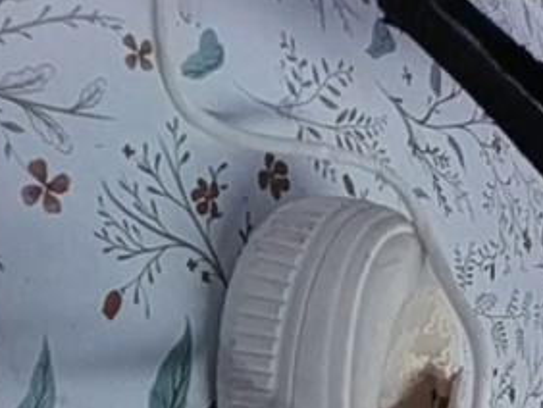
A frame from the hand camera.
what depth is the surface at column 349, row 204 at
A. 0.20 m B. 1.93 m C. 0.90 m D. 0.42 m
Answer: A. 0.20 m
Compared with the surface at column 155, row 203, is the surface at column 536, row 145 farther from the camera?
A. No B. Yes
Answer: A. No
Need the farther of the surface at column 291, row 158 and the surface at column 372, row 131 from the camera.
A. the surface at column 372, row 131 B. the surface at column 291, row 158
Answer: A. the surface at column 372, row 131
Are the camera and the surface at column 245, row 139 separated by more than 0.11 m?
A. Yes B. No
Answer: A. Yes
